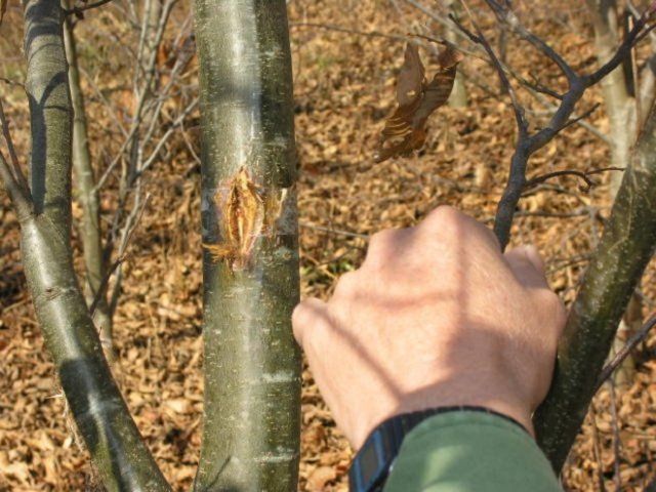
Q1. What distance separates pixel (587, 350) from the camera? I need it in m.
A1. 0.604

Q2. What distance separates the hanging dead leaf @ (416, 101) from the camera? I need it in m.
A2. 0.749

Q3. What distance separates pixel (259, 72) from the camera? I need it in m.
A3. 0.721

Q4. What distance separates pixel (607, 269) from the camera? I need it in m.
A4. 0.604

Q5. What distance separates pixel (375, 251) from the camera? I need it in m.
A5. 0.617

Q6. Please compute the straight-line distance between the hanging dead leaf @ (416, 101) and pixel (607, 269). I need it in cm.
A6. 19.2

